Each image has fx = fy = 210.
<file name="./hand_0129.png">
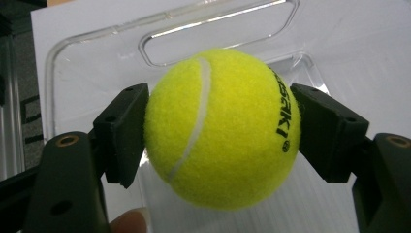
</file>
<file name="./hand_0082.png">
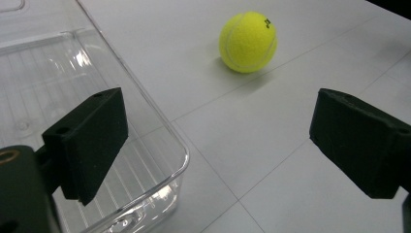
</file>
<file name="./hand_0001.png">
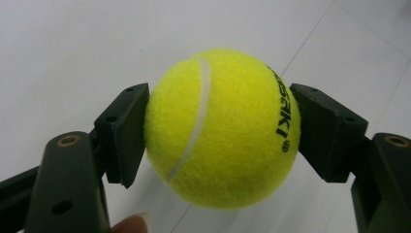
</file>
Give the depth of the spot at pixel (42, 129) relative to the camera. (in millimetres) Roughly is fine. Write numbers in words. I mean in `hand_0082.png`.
one hundred seventy-four millimetres
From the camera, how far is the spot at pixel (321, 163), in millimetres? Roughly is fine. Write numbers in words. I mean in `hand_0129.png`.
eighty-three millimetres
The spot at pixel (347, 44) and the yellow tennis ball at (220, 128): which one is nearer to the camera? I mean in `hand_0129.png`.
the yellow tennis ball at (220, 128)
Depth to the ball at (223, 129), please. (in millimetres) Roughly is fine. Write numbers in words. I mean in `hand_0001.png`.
fifty-eight millimetres
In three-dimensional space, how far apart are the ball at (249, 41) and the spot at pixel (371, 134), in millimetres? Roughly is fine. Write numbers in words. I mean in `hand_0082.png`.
one hundred seventy millimetres
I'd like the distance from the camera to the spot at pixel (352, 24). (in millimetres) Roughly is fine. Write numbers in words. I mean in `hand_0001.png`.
two hundred two millimetres
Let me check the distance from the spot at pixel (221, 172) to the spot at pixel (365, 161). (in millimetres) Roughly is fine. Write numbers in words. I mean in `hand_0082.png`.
one hundred nineteen millimetres
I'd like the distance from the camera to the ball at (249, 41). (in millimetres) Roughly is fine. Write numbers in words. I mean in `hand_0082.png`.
two hundred fifteen millimetres
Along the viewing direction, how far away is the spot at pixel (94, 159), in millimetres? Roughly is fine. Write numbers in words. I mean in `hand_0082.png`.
seventy-two millimetres
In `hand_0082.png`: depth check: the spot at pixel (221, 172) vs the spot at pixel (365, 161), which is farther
the spot at pixel (221, 172)
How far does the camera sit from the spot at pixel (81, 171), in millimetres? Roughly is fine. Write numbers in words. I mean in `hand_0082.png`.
sixty-five millimetres
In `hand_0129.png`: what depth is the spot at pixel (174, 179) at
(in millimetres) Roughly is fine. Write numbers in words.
sixty-nine millimetres
